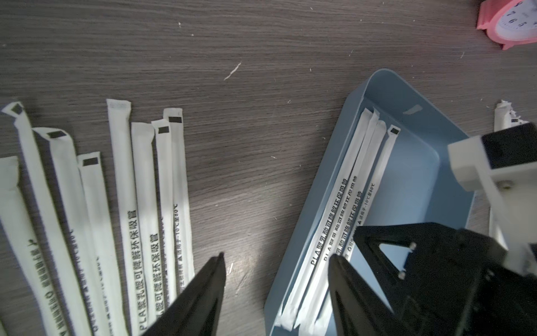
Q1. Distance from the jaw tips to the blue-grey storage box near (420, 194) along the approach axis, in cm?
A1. around 14 centimetres

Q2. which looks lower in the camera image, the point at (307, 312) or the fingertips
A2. the point at (307, 312)

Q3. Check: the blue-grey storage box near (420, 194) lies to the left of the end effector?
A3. no

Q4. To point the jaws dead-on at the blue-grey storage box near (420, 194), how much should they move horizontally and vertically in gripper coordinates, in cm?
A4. right 19 centimetres; down 6 centimetres

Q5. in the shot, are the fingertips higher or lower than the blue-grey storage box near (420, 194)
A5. lower

